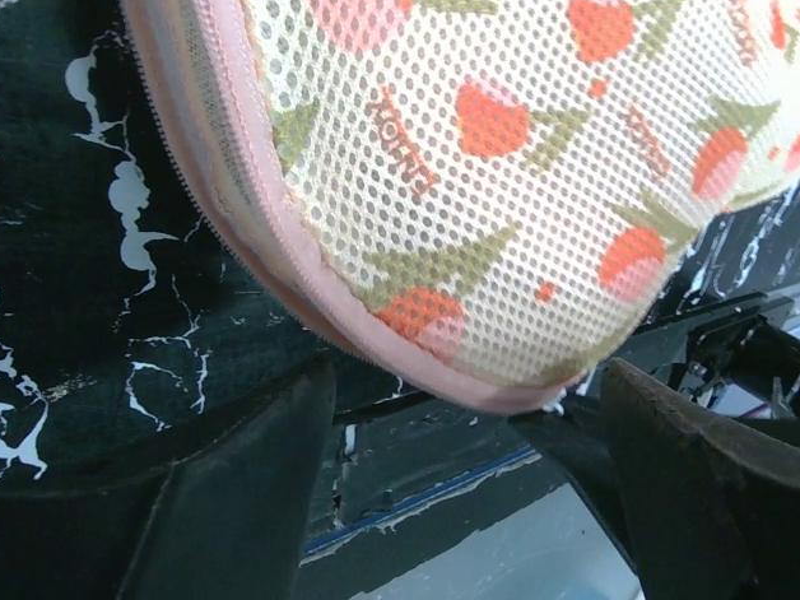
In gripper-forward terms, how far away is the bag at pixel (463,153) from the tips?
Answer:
1.9 centimeters forward.
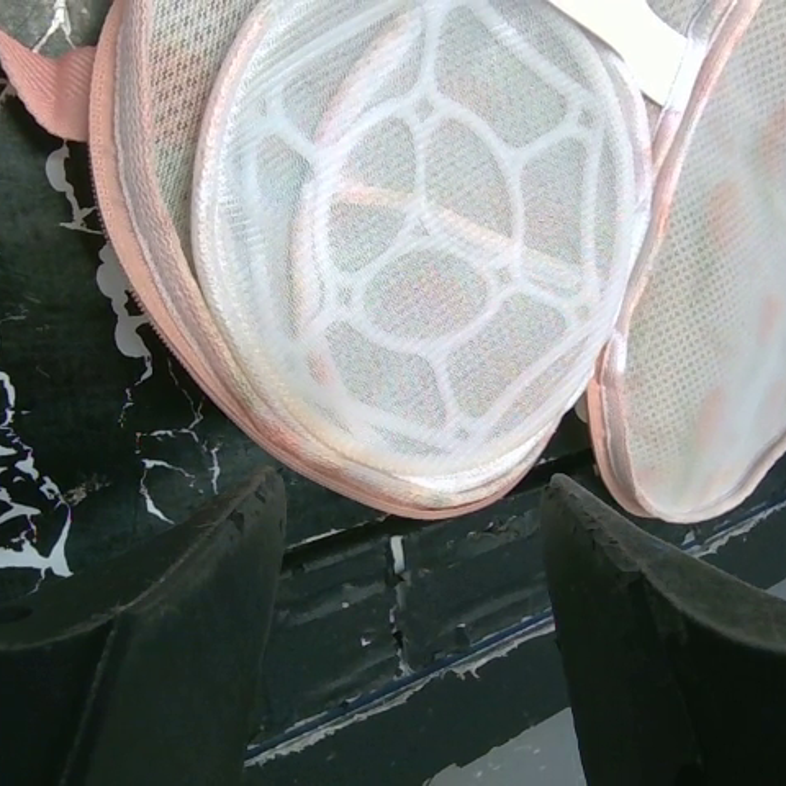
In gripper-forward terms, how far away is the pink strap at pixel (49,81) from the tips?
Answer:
6.5 centimeters forward.
